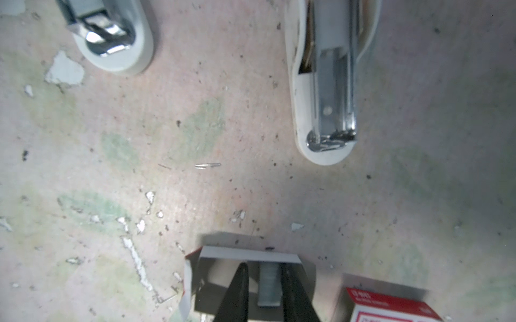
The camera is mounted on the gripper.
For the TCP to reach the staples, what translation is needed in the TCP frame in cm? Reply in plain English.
You'd move 0.5cm right, 0.4cm down and 0.5cm back.
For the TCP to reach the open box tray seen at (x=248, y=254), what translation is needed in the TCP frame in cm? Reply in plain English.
You'd move 0.6cm left, 0.7cm up and 0.4cm forward.
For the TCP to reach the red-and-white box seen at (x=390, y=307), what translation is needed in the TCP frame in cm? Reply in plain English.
You'd move 6.9cm right, 1.8cm down and 0.7cm back.
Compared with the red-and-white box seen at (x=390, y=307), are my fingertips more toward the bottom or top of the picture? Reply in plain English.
The fingertips are nearer the top of the picture than the red-and-white box seen at (x=390, y=307).
